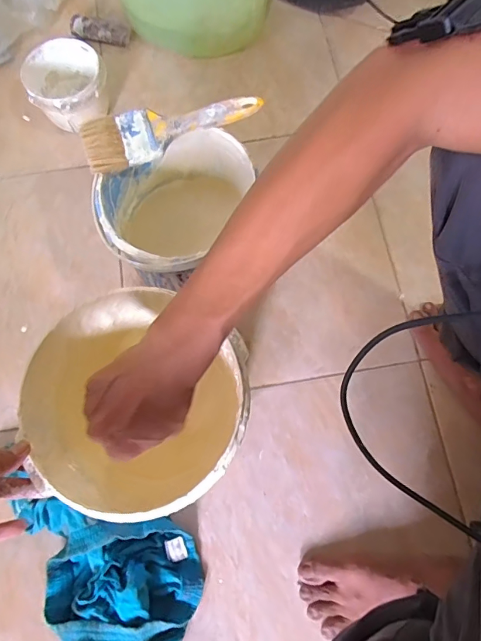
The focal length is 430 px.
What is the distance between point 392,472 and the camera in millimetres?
549

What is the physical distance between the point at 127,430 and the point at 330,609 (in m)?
0.35

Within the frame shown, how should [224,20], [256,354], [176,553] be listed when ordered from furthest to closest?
[224,20] → [256,354] → [176,553]

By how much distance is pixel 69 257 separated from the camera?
0.61 metres

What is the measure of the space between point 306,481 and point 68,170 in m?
0.57

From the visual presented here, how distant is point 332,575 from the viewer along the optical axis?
0.49 meters

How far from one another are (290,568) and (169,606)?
147 mm

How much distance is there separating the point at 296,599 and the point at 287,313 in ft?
1.15

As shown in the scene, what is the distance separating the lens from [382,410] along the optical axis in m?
0.56

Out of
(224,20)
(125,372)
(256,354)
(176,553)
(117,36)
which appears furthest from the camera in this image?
(117,36)

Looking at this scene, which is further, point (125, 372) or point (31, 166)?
point (31, 166)

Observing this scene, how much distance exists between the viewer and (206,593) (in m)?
0.51

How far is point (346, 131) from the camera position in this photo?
26.2 centimetres

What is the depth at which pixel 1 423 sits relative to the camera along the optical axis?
0.57 meters

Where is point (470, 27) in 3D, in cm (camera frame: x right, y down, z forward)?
(11.6, -14.8, 21.7)

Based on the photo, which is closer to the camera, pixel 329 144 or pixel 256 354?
pixel 329 144

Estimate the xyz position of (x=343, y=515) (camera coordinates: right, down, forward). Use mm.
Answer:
(127, 241, 529)

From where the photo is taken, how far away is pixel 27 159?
0.68 metres

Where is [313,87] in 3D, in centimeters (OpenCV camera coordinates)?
(11.8, -37.9, 69.7)

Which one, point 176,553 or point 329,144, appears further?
point 176,553

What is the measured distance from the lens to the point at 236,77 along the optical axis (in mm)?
714

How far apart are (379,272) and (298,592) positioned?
0.42 m

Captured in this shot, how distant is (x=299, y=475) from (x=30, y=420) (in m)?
0.33
